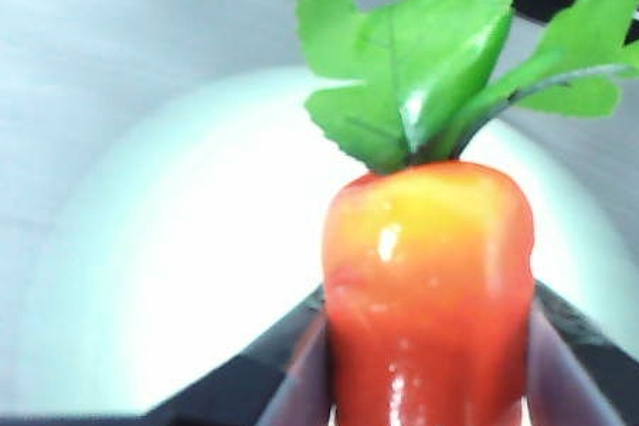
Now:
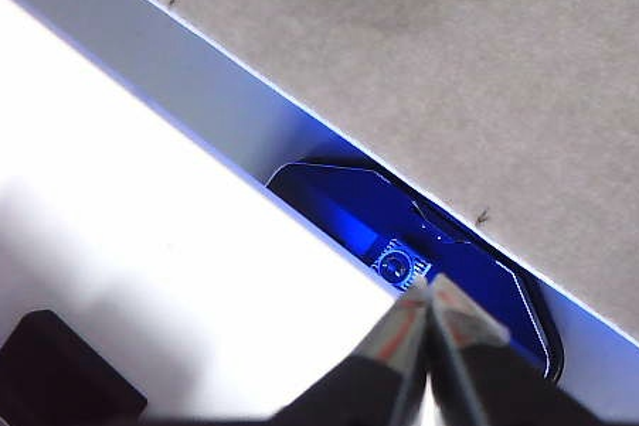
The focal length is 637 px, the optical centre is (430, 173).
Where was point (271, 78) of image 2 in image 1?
out of view
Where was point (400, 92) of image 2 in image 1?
out of view
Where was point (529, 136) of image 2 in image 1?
out of view
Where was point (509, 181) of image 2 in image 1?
out of view
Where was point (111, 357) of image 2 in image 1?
out of view
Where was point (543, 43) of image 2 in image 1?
out of view
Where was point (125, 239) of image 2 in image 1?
out of view
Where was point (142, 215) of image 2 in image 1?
out of view
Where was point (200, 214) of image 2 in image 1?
out of view
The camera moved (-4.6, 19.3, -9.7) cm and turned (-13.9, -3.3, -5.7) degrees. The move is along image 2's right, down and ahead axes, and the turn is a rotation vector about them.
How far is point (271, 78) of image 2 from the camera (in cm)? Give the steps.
In image 1: out of view, so can't triangulate
Depth by eye ≈ 35.5 cm
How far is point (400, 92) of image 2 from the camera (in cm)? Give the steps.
In image 1: out of view, so can't triangulate
Depth by eye ≈ 34.2 cm
